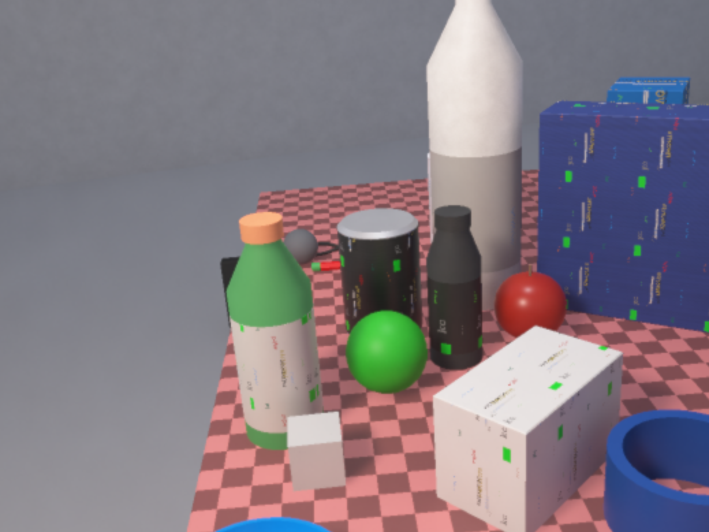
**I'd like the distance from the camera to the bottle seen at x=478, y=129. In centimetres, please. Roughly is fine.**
Around 70 cm.

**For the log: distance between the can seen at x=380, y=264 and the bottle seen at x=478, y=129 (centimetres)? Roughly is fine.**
Around 15 cm.

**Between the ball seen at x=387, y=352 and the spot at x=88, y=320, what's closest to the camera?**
The ball seen at x=387, y=352.

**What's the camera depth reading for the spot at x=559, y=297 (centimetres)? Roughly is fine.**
Around 69 cm.

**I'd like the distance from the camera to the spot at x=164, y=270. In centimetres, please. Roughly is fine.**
Around 264 cm.

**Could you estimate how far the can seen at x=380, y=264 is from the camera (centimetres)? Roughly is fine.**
Around 69 cm.

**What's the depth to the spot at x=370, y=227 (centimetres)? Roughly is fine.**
Around 69 cm.

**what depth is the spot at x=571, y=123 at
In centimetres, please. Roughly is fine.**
Around 69 cm.

